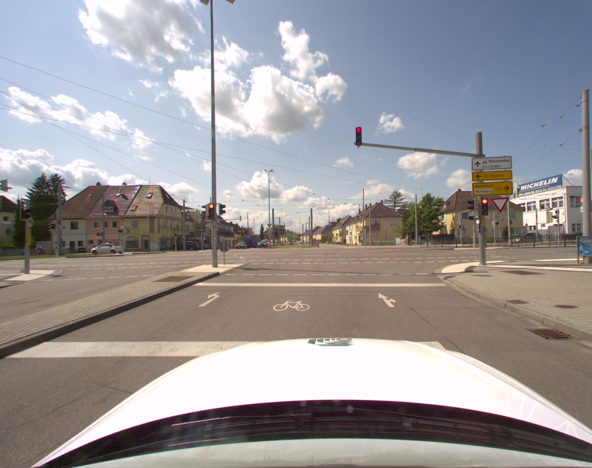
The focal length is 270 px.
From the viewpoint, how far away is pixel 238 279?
9893 millimetres

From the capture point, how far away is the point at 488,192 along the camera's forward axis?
38.4 ft

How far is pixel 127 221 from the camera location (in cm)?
5209

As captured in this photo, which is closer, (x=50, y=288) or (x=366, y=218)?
(x=50, y=288)

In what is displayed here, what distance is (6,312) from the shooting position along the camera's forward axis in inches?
265

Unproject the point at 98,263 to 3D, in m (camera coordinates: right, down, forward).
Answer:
(-13.31, 1.98, 20.30)

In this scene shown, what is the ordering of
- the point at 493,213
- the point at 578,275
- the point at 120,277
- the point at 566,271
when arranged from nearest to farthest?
the point at 578,275, the point at 566,271, the point at 120,277, the point at 493,213

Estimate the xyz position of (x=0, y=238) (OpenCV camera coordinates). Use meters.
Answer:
(-53.27, 0.83, 56.24)

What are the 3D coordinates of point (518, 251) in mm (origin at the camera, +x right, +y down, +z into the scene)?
(17001, 1314, 18761)

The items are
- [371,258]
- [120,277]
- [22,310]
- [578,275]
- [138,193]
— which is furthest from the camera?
[138,193]

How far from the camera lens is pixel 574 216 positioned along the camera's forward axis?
146 ft

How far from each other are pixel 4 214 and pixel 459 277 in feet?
250

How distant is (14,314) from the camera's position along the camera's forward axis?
6436 millimetres

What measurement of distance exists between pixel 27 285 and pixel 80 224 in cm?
5007

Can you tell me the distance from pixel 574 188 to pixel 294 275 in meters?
62.8

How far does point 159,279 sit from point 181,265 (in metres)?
6.74

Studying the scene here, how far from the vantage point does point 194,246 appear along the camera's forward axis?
52.6 m

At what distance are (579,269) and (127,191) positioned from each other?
6471cm

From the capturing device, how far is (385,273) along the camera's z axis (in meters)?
10.7

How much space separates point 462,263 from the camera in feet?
42.8

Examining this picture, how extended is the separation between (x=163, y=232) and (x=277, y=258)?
4242 centimetres

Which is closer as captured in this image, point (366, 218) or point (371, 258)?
point (371, 258)

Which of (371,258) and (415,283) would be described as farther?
(371,258)
